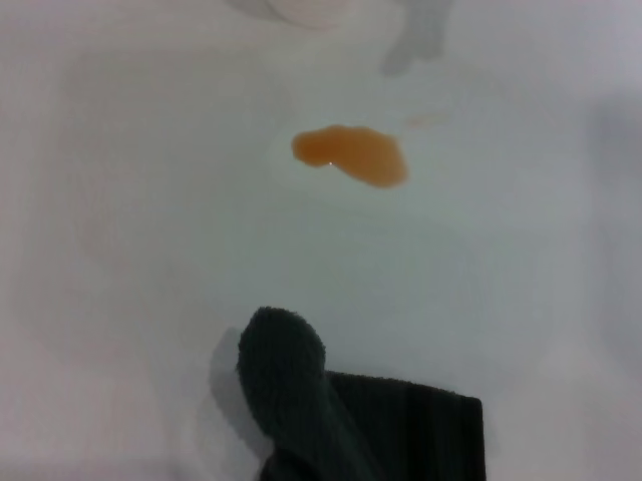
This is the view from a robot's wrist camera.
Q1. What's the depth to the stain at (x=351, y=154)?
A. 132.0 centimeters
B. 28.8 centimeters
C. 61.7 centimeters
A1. B.

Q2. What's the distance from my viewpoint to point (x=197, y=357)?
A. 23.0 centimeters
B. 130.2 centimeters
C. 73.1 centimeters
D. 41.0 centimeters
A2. A.

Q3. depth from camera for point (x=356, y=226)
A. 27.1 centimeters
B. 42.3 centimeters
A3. A.

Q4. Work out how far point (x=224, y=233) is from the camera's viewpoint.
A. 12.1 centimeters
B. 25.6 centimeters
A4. B.

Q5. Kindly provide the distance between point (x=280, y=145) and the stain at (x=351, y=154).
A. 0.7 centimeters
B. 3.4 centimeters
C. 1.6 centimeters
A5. B.

